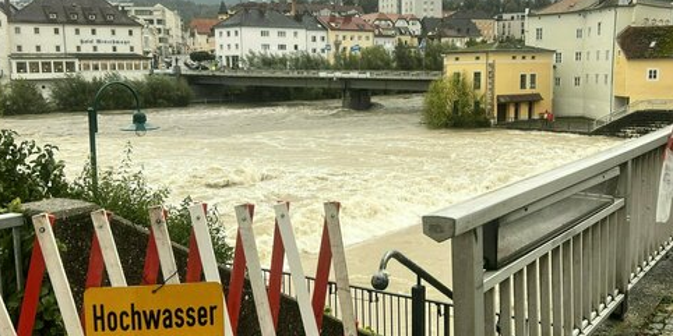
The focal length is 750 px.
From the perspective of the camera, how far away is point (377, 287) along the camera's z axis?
3.28m

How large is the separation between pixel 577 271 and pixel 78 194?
794 cm

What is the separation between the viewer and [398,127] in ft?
190

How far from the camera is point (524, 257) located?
127 inches

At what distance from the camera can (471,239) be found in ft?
9.23

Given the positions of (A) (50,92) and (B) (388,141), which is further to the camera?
(A) (50,92)

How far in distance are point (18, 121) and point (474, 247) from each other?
222 ft

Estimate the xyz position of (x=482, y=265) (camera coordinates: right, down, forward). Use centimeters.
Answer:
(57, 38, 291)

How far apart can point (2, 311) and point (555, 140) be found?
48.8m

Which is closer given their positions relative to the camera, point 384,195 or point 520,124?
point 384,195

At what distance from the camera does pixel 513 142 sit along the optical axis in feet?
157

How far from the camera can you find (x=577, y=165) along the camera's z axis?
3.82m

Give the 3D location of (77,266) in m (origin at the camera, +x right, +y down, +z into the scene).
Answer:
(-1.44, 0.55, 4.18)

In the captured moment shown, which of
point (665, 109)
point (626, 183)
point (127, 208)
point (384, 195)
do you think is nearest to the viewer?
point (626, 183)

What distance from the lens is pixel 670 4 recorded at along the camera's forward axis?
216 ft

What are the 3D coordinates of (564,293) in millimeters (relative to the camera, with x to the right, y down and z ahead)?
(1164, 640, 3797)

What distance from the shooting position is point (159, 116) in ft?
230

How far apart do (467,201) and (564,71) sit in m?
67.0

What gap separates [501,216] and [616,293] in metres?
2.01

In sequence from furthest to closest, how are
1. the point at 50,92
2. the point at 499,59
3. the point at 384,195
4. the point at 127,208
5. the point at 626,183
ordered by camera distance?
the point at 50,92 > the point at 499,59 > the point at 384,195 > the point at 127,208 > the point at 626,183

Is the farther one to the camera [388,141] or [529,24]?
[529,24]

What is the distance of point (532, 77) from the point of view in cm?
6303

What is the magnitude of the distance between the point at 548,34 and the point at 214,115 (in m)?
32.6
